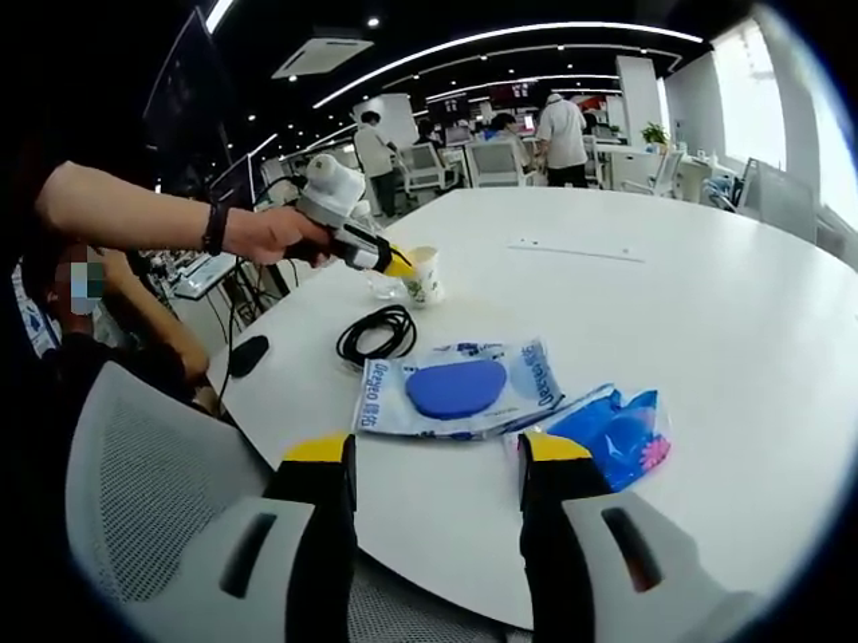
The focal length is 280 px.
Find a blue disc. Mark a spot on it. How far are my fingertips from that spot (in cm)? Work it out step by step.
Where the fingertips would meet: at (456, 432), depth ≈ 12.8 cm
Blue disc: at (457, 390), depth ≈ 28.7 cm
Ahead = object depth − fingertip depth = 28.7 − 12.8 = 15.9 cm
Right of the fingertips ≈ 1.4 cm
Down from the fingertips ≈ 2.1 cm
Distance = √(ahead² + right² + down²) = √(15.9² + 1.4² + 2.1²) = 16.1 cm
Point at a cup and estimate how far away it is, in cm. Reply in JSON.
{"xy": [424, 275], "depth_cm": 41.7}
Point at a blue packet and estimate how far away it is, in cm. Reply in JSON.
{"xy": [613, 436], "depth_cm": 18.7}
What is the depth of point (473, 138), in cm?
302.2
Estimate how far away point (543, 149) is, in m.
2.094
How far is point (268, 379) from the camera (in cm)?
38.4
